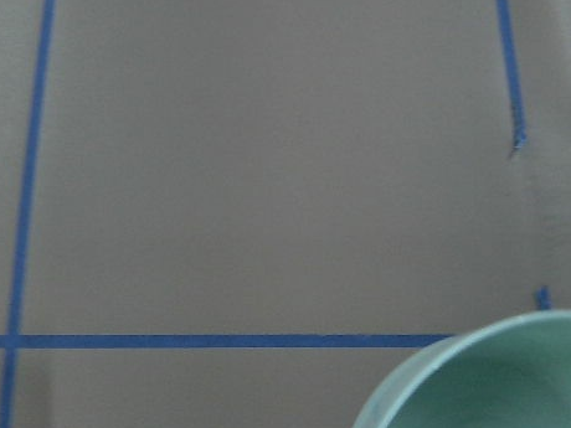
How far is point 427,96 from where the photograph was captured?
1.579 feet

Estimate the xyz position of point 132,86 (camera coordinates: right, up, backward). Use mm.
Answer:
(-130, 108, -497)

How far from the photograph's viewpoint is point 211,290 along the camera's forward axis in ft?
1.452

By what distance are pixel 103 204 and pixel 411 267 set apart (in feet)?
0.816

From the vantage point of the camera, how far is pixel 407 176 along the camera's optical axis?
46.1cm

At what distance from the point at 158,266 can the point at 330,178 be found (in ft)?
0.501

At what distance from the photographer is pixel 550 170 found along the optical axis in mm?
457

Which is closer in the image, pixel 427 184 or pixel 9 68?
pixel 427 184

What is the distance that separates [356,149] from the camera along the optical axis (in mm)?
471

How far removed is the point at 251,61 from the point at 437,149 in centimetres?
17.4

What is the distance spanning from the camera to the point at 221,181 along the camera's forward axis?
468mm

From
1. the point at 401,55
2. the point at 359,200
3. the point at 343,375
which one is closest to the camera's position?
the point at 343,375

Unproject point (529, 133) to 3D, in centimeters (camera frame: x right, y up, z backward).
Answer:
(19.9, 6.6, -46.7)

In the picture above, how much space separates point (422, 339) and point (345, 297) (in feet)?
0.212

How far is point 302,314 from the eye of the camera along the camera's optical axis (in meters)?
0.434

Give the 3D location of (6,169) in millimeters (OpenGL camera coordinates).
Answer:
(-228, 36, -481)

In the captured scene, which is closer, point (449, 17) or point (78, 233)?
point (78, 233)

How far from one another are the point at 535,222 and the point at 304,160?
188 millimetres

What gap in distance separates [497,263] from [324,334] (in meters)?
0.143

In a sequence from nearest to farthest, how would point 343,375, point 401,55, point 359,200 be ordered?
point 343,375, point 359,200, point 401,55

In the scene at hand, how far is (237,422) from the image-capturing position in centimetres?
41.4

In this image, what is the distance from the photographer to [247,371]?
42.4cm

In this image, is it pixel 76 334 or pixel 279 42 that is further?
pixel 279 42
